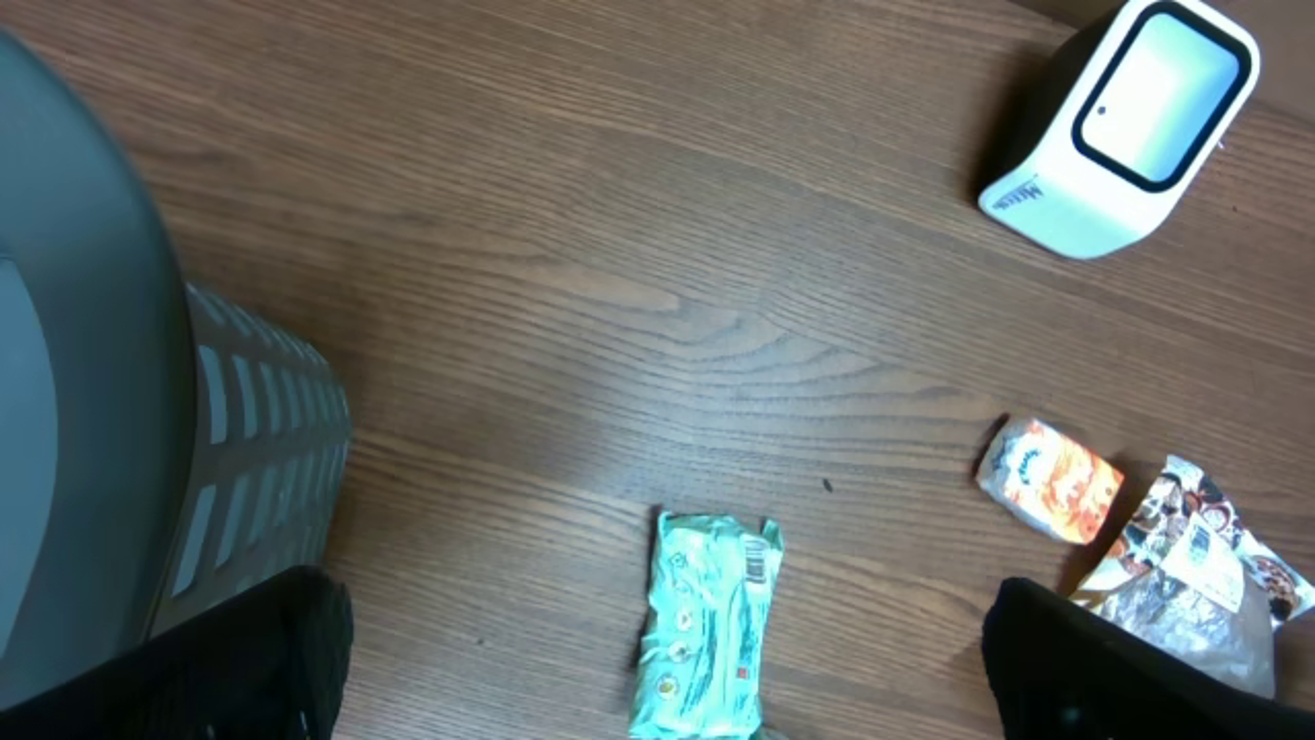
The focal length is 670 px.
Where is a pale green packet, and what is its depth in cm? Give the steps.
Location: (714, 558)
Opposite edges: (649, 622), (763, 636)
Apparent size = sqrt((763 - 649)^2 + (636 - 622)^2) = 115 px
Physical size ≈ 6.3 cm
Depth = focal length * physical size / apparent size = 670 * 6.3 / 115 = 36.7 cm
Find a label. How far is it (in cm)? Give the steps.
Location: (1203, 564)
Opposite edges: (1198, 588), (1227, 543)
Apparent size = sqrt((1227 - 1198)^2 + (588 - 543)^2) = 54 px
Physical size ≈ 3.5 cm
Depth = focal length * physical size / apparent size = 670 * 3.5 / 54 = 43.4 cm
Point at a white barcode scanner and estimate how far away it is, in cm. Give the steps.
Location: (1147, 83)
Opposite edges: (1046, 76), (1194, 172)
Apparent size = sqrt((1194 - 1046)^2 + (172 - 76)^2) = 176 px
Physical size ≈ 9.8 cm
Depth = focal length * physical size / apparent size = 670 * 9.8 / 176 = 37.3 cm
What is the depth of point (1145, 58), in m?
0.355
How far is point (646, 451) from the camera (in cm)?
39.0
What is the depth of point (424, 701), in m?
0.368
